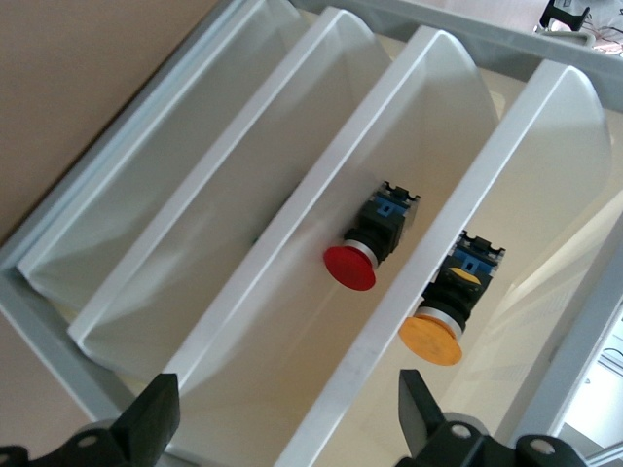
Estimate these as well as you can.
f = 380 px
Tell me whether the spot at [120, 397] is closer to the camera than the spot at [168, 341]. yes
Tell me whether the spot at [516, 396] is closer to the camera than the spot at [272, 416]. yes
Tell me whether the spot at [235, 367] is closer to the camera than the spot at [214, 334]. no
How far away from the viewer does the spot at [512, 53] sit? 20.2 cm
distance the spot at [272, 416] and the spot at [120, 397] 10.5 cm
